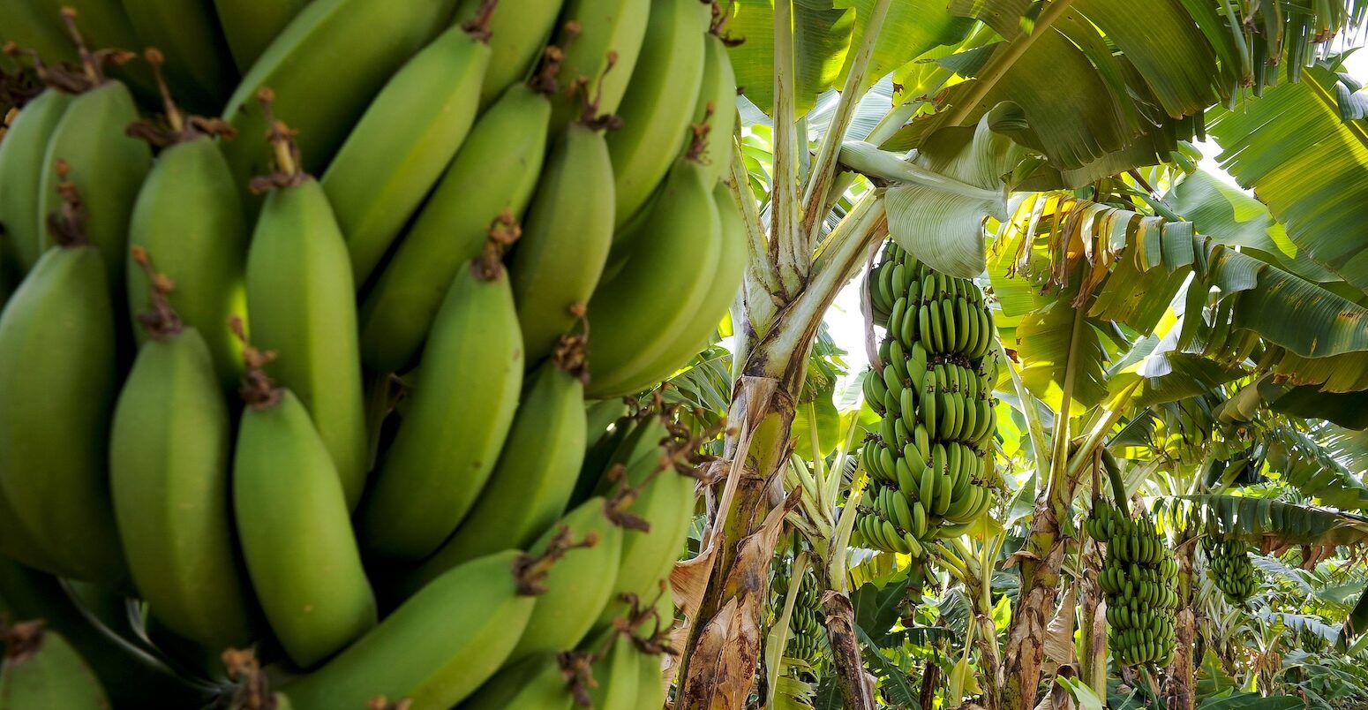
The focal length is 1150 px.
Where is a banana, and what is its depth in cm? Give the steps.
Location: (308, 305)
Endpoints: (263, 96), (353, 506)
Size in pixels = √((353 - 263)² + (506 - 96)²) = 420 px
Real size ≈ 15.0 cm
Depth = focal length × real size / size in pixels = 1150 × 15.0 / 420 = 41.1 cm
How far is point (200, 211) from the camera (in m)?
0.412
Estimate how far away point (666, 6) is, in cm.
49.9
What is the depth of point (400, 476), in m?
0.429
